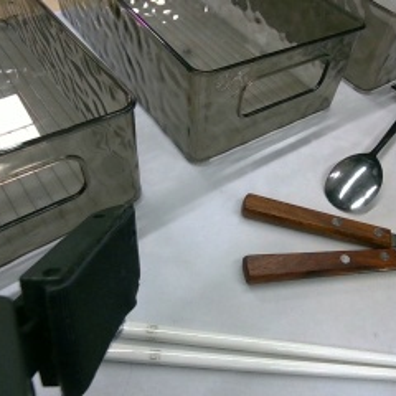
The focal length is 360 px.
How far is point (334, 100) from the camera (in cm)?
33.5
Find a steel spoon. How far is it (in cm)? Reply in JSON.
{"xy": [354, 178], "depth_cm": 26.0}
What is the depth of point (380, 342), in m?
0.20
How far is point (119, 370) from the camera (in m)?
0.17
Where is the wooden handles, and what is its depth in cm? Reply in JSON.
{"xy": [315, 222], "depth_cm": 23.0}
